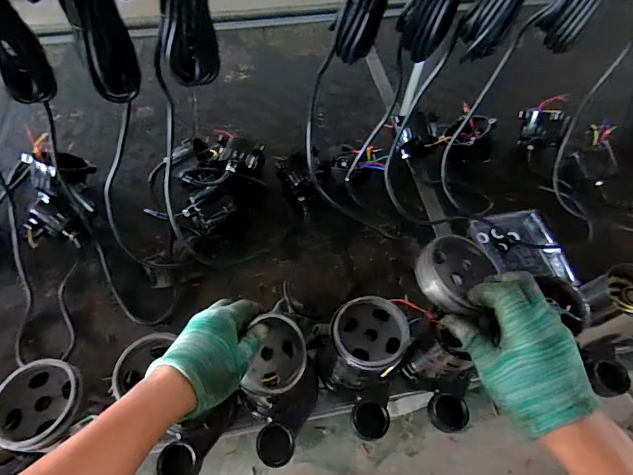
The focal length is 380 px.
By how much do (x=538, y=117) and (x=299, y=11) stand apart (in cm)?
67.2

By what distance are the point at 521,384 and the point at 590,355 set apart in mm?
396

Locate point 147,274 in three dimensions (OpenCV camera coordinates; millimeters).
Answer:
(-303, 67, 679)

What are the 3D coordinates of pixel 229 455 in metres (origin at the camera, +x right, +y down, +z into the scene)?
(-0.282, 0.703, 1.223)

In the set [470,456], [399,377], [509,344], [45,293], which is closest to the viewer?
[509,344]

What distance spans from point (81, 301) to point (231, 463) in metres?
0.84

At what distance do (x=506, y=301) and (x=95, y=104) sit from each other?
943mm

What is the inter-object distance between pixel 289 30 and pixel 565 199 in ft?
2.62

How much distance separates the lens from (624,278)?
0.57m

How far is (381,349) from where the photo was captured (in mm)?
462

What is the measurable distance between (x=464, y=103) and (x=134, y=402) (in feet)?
2.49

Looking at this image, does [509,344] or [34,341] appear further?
[34,341]

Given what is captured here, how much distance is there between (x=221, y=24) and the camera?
1009 millimetres

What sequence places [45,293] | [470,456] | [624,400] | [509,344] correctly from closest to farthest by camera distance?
[509,344] < [45,293] < [470,456] < [624,400]

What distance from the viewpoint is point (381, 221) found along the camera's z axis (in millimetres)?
748

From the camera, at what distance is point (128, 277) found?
0.69 metres

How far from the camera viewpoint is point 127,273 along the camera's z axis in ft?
2.26

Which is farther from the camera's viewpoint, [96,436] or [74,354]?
[74,354]

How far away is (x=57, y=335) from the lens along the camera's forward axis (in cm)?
62.9

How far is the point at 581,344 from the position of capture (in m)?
0.61

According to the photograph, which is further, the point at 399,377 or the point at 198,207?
the point at 198,207

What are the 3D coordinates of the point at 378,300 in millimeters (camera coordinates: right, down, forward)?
(79, 80, 484)

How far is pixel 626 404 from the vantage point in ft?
4.44
